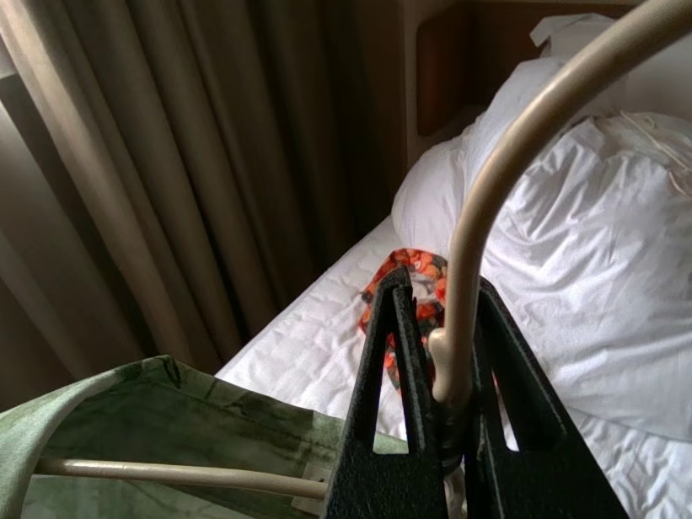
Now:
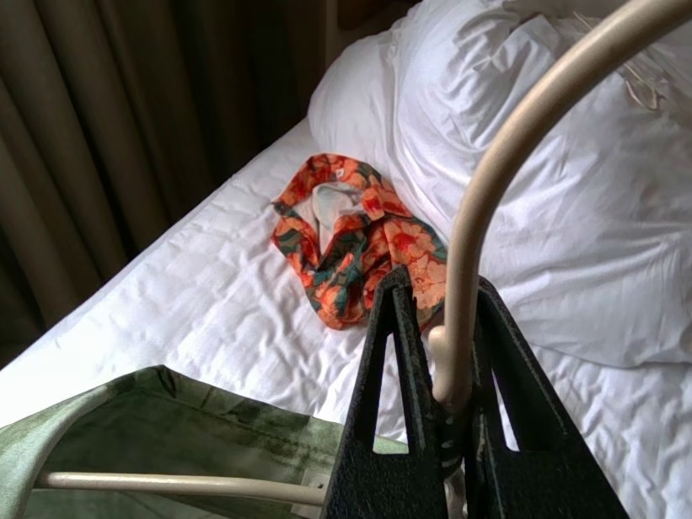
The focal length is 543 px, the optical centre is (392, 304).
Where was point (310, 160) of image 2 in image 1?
[392, 254]
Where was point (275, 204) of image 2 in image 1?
[362, 294]
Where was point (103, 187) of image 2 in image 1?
[223, 281]
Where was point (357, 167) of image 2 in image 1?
[432, 259]
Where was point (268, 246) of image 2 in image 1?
[356, 331]
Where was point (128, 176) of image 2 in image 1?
[244, 271]
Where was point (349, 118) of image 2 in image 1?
[425, 216]
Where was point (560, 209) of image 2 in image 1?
[611, 293]
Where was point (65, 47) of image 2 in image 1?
[197, 171]
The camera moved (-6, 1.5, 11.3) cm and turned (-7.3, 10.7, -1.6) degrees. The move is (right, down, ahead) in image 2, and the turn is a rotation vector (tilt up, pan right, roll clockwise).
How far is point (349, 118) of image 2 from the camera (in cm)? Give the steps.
Same point in image 1: (425, 216)
Lens distortion: small
Without the rotation = (425, 216) rotated by (7.3, -10.7, 1.6) degrees = (326, 142)
Parallax in y = 142 - 118 = 24 px
Pixels from centre = 142 - 304 = -162 px
Depth = (focal length * move down - pixels from centre * move ahead) / parallax = (543 * 1.5 - (-162) * 11.3) / 24 = (814.5 - (-1830.6)) / 24 = 2645.1 / 24 = 110.2 cm
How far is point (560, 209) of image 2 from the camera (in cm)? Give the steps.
Same point in image 1: (611, 293)
Lens distortion: small
Without the rotation = (611, 293) rotated by (7.3, -10.7, 1.6) degrees = (503, 230)
Parallax in x = 503 - 560 = -57 px
Pixels from centre = 503 - 392 = 111 px
Depth = (focal length * move right - pixels from centre * move ahead) / parallax = (543 * (-6) - 111 * 11.3) / (-57) = (-3258 - 1254.3) / (-57) = -4512.3 / (-57) = 79.2 cm
